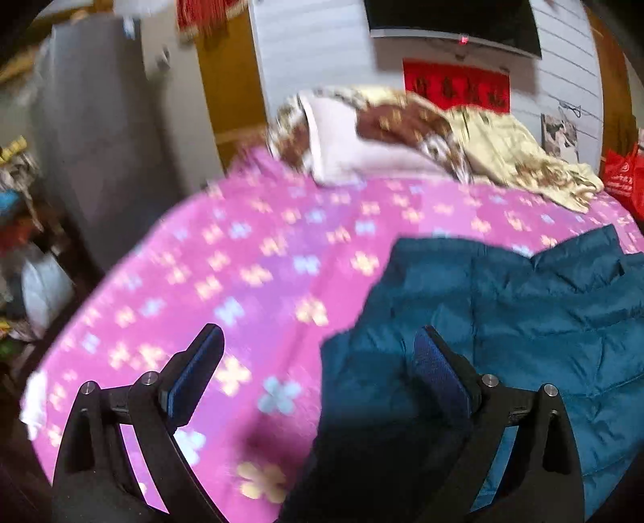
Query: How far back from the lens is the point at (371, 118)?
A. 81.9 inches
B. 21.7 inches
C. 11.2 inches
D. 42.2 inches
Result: B
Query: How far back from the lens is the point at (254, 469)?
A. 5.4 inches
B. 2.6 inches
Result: A
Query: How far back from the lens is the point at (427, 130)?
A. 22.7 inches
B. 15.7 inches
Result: A
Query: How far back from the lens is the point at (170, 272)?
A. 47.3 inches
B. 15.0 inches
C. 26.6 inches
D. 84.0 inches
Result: B
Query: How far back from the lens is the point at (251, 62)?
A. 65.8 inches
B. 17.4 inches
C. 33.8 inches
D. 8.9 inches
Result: C
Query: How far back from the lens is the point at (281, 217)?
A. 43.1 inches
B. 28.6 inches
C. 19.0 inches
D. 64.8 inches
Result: C
